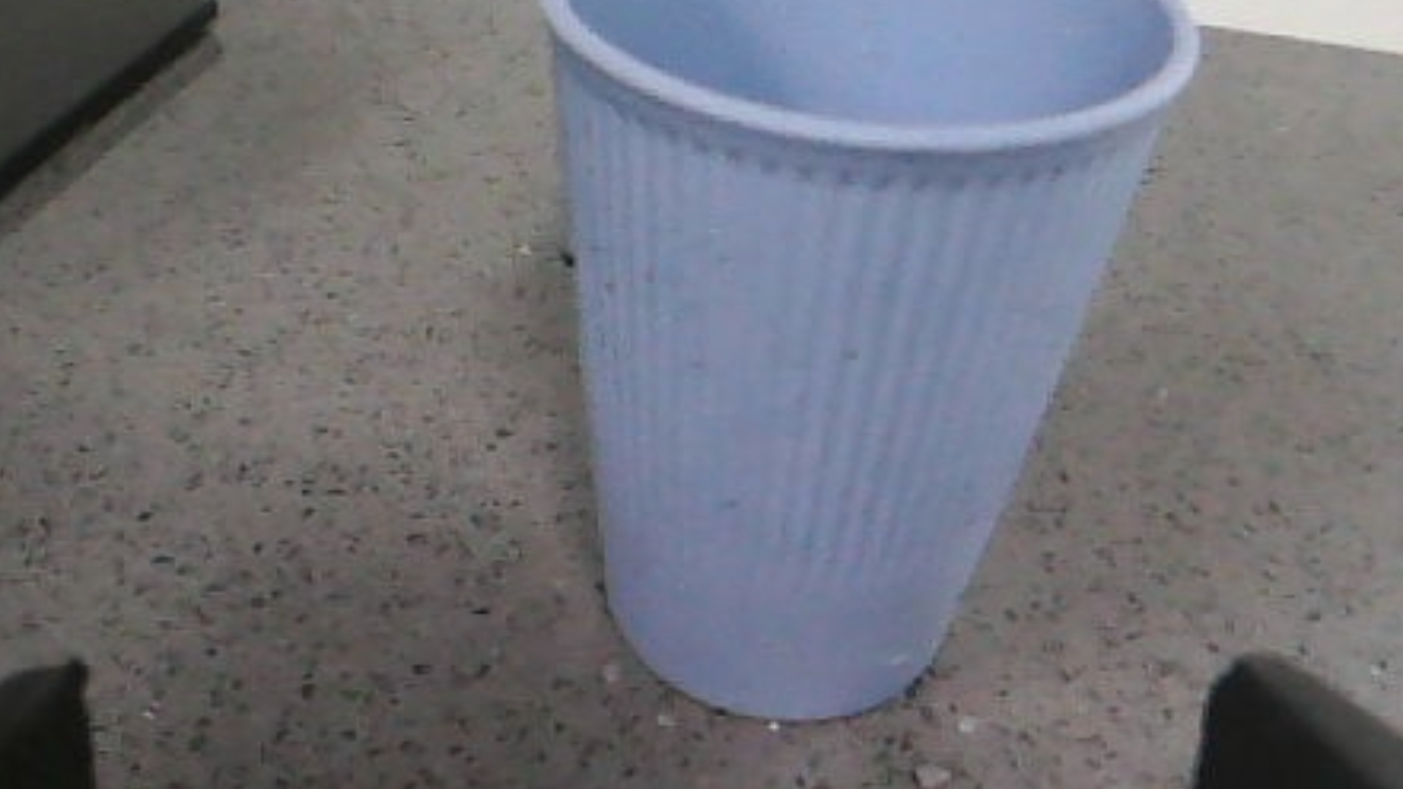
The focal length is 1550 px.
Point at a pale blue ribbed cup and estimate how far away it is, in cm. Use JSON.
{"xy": [930, 58], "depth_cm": 22.4}
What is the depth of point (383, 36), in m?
0.431
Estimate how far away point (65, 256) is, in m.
0.332
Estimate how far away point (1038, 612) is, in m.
0.261
